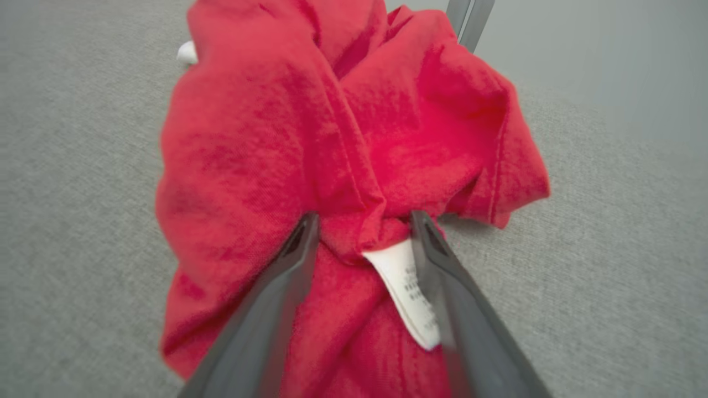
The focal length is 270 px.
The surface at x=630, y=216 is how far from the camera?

14.5 cm

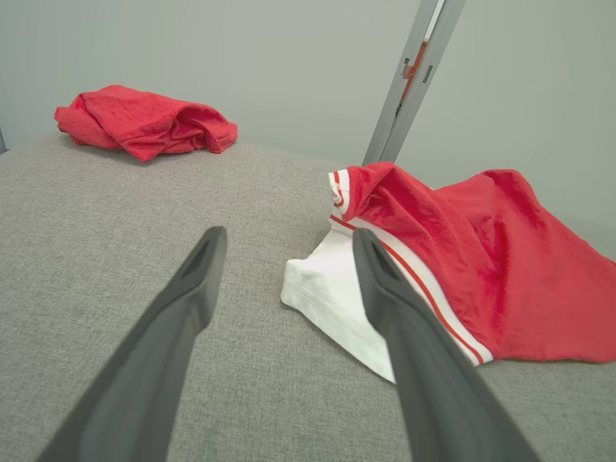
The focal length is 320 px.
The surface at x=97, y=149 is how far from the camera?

33.4 cm

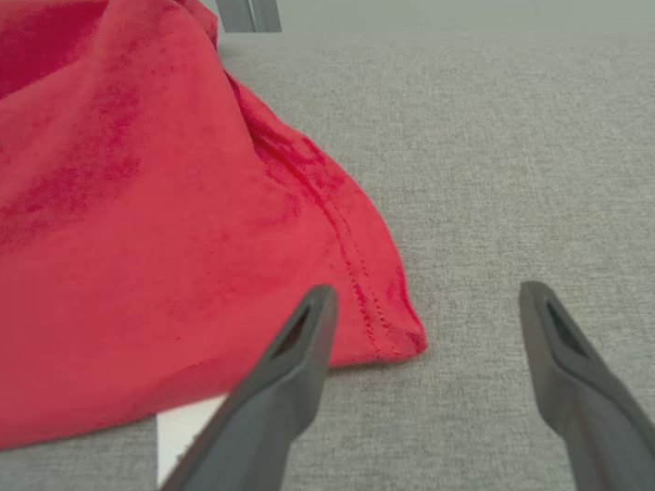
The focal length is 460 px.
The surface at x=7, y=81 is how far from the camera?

23.4 cm

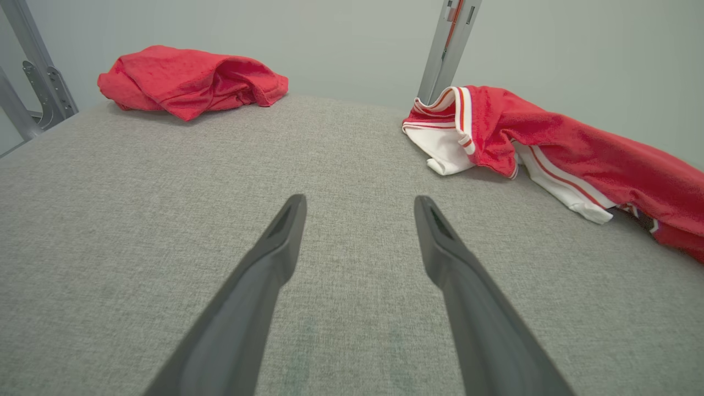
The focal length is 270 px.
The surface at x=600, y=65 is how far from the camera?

62.1 cm

